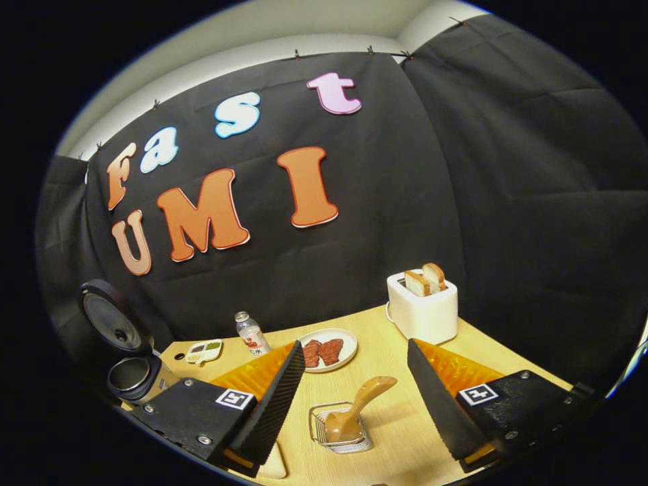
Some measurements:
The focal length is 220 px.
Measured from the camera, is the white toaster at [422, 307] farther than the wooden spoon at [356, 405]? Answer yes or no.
yes

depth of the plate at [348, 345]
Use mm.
Its depth is about 488 mm.

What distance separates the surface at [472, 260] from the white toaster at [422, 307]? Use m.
About 0.476 m.

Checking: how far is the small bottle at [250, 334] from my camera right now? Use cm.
About 48.0 cm from the camera.

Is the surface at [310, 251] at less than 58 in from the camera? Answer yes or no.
yes

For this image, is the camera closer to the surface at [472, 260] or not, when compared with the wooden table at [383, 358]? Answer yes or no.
no

